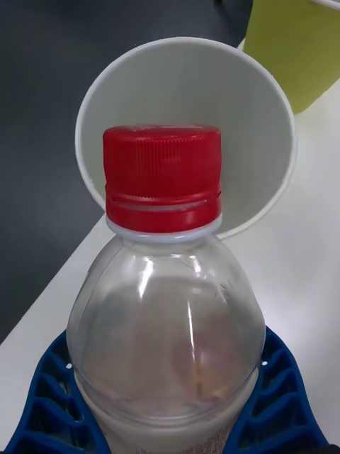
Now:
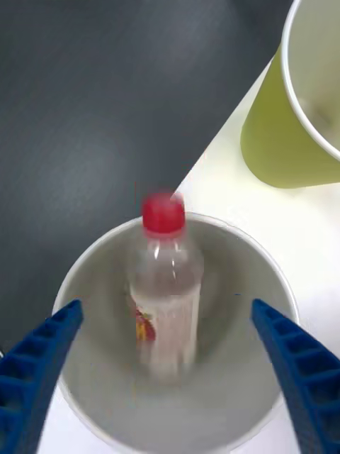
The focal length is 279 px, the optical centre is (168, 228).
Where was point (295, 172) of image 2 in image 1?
[287, 67]
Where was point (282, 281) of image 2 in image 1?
[278, 90]
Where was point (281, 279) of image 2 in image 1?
[277, 89]
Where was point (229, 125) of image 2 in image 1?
hidden
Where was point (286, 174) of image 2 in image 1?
[280, 80]
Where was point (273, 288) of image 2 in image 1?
[271, 107]
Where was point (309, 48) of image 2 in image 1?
out of view
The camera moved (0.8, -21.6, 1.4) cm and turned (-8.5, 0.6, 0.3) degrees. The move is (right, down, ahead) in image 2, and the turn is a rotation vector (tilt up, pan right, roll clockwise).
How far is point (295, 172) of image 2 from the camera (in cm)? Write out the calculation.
Same point in image 1: (287, 67)
Lens distortion: small
Corrected for the turn = (287, 67) rotated by (8.5, -0.6, -0.3) degrees = (295, 6)
Parallax in y = 6 - 172 = -166 px
Pixels from centre = 6 - 228 = -222 px
Depth = (focal length * move down - pixels from centre * move ahead) / parallax = (279 * (-21.6) - (-222) * 1.4) / (-166) = (-6026.4 - (-310.8)) / (-166) = -5715.6 / (-166) = 34.4 cm
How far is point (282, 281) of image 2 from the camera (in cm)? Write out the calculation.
Same point in image 1: (278, 90)
Lens distortion: small
Corrected for the turn = (278, 90) rotated by (8.5, -0.6, -0.3) degrees = (284, 34)
Parallax in y = 34 - 281 = -247 px
Pixels from centre = 34 - 228 = -194 px
Depth = (focal length * move down - pixels from centre * move ahead) / parallax = (279 * (-21.6) - (-194) * 1.4) / (-247) = (-6026.4 - (-271.6)) / (-247) = -5754.8 / (-247) = 23.3 cm
